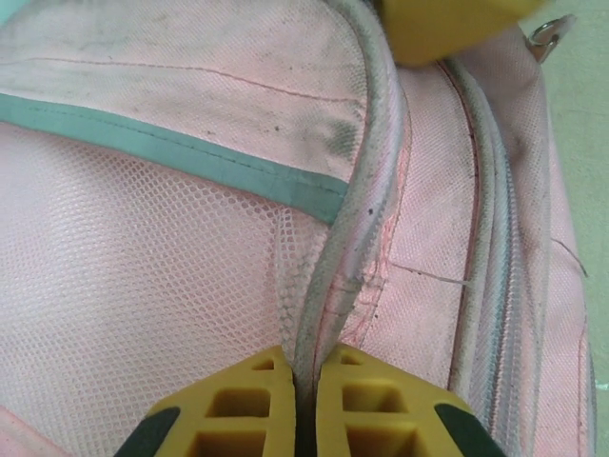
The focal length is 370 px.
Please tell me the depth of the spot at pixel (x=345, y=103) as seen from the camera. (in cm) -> 8.4 centimeters.
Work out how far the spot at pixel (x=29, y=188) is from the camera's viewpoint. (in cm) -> It's about 11.0 centimeters away.
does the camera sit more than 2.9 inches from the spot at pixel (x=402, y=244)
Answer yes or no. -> yes
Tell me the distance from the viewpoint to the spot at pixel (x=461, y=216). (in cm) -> Approximately 10.2 centimeters.
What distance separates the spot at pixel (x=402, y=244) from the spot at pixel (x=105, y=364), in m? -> Estimated: 0.085 meters.
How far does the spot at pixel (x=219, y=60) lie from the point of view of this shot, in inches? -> 4.0 inches from the camera.
